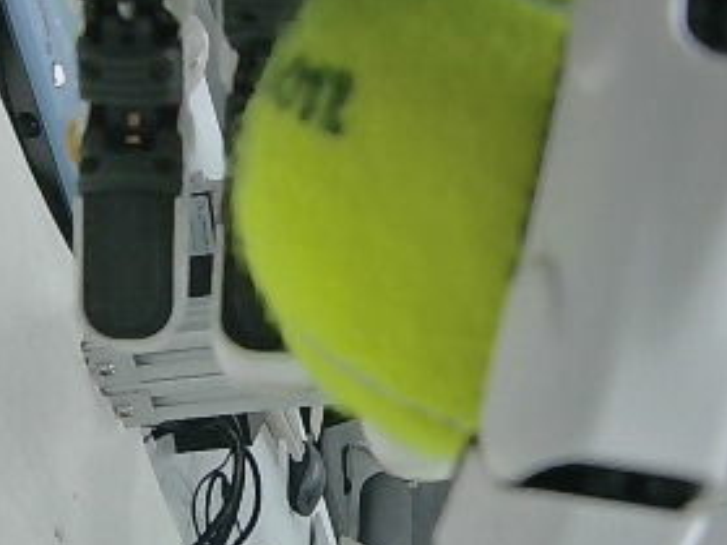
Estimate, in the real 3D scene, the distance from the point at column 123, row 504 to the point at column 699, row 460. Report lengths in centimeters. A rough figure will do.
61 cm
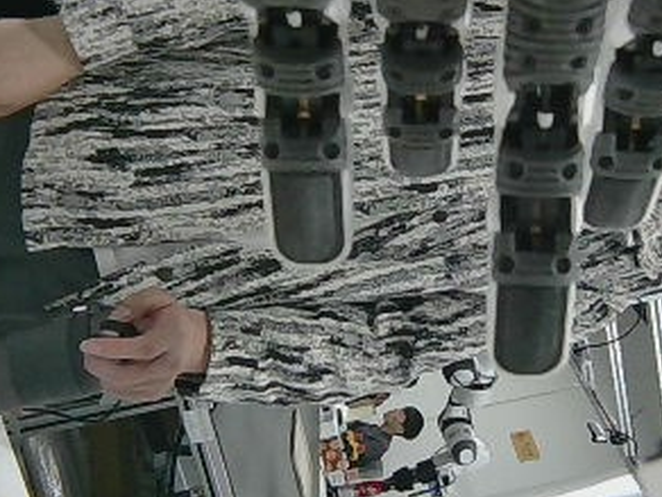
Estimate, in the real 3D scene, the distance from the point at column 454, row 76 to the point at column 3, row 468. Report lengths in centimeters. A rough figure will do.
109 cm
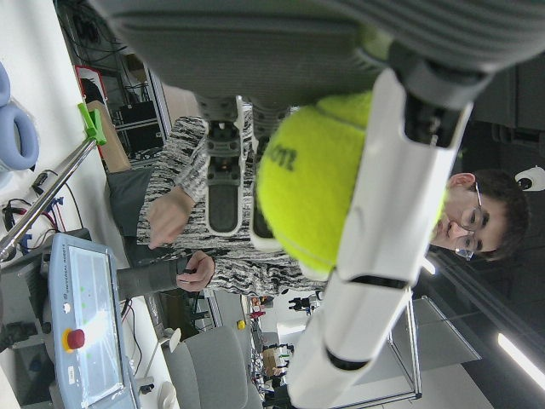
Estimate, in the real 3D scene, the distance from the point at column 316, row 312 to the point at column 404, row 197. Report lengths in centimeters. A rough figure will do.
4 cm
